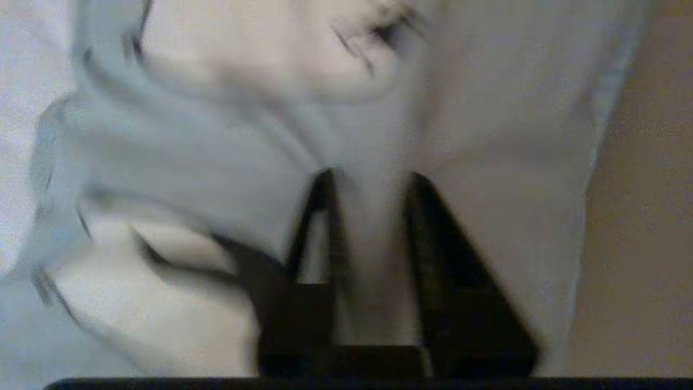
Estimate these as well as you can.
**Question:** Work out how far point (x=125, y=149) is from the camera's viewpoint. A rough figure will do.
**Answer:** 16 centimetres

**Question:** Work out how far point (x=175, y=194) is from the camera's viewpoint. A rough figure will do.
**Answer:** 15 centimetres

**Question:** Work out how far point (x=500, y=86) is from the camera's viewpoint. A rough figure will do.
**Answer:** 15 centimetres

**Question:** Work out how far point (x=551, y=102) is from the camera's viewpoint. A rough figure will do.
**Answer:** 15 centimetres

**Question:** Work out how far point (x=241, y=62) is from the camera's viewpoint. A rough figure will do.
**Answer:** 14 centimetres

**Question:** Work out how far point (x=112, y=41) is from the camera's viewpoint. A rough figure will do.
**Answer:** 15 centimetres

